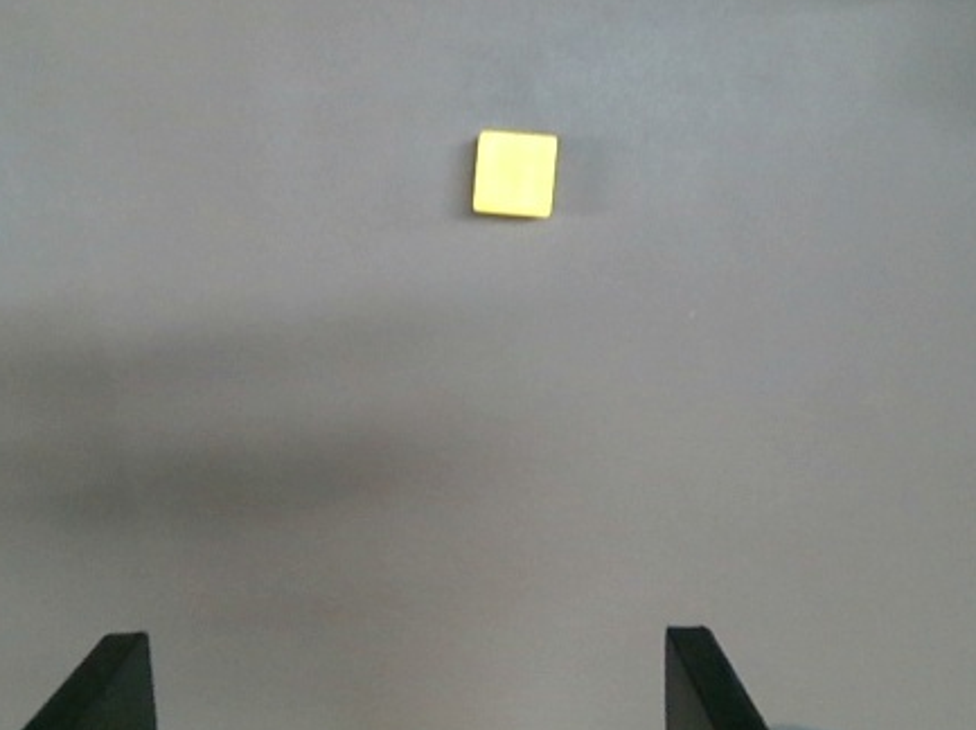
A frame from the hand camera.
> TCP to the small bright-yellow cube-like block, side/vertical/depth components?
4.5 centimetres to the right, 10.5 centimetres up and 40.9 centimetres forward to reach the small bright-yellow cube-like block.
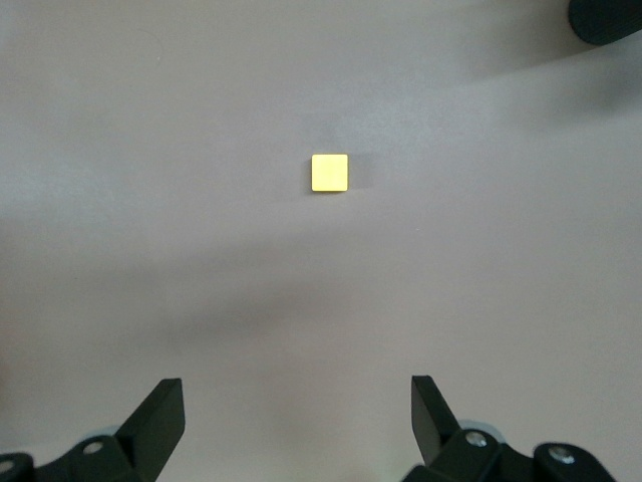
> TCP to the small bright-yellow cube-like block, side/vertical/depth components?
2.2 centimetres to the right, 12.2 centimetres up and 39.8 centimetres forward to reach the small bright-yellow cube-like block.
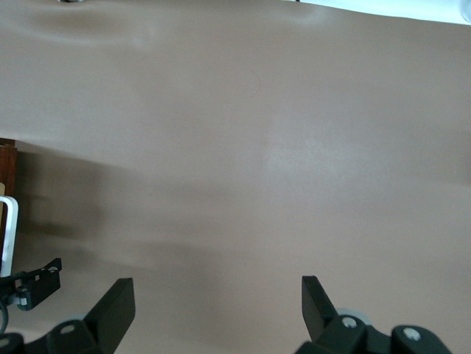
> TCP to the white U-shaped handle, side/vertical/depth components?
27.9 centimetres to the left, 0.2 centimetres up and 20.6 centimetres forward to reach the white U-shaped handle.
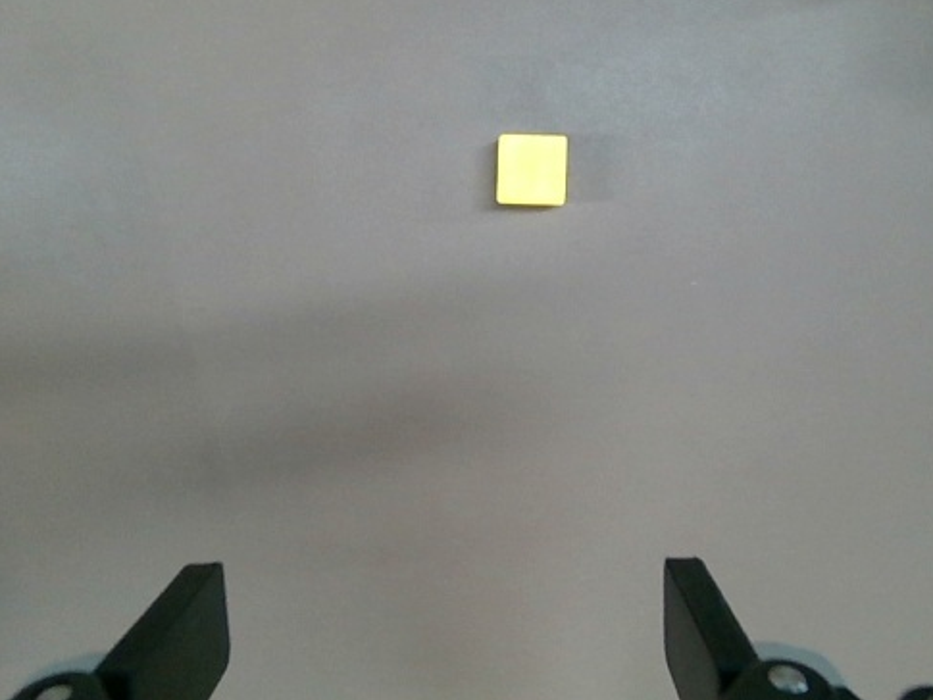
> TCP to the small bright-yellow cube-like block, side/vertical/depth components?
4.1 centimetres to the right, 11.9 centimetres up and 39.8 centimetres forward to reach the small bright-yellow cube-like block.
